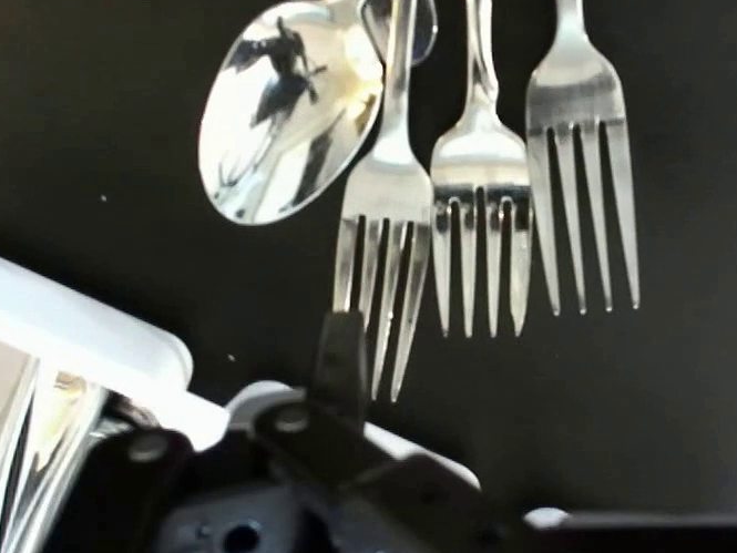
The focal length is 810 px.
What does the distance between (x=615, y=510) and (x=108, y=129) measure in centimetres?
18.6

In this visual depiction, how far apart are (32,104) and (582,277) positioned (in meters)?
0.15

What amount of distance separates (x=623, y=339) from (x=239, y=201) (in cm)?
11.3

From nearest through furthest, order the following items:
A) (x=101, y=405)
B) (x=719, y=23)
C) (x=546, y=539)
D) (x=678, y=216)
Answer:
(x=546, y=539) < (x=719, y=23) < (x=678, y=216) < (x=101, y=405)

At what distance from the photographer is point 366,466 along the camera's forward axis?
0.10 metres

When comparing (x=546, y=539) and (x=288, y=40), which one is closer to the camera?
(x=546, y=539)

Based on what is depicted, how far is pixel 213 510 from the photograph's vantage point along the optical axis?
0.11 m

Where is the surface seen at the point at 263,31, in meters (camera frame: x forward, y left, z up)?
(0.201, 0.025, 0.060)

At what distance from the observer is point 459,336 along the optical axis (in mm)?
233

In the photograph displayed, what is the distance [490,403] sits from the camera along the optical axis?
240 mm

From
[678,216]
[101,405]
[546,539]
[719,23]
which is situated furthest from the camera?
[101,405]

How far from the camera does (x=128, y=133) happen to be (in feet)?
0.73

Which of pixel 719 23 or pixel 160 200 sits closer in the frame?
pixel 719 23

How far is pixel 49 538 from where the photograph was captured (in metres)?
0.10

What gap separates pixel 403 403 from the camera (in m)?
0.24

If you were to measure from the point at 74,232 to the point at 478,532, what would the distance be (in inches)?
7.17

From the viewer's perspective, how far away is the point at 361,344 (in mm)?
145

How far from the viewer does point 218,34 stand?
208mm

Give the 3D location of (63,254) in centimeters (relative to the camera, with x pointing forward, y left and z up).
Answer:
(24.0, 8.6, 0.6)

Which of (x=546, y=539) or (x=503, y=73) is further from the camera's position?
(x=503, y=73)

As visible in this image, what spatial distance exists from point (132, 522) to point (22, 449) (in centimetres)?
17.0

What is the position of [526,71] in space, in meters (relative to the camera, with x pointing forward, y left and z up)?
(0.200, -0.040, 0.051)
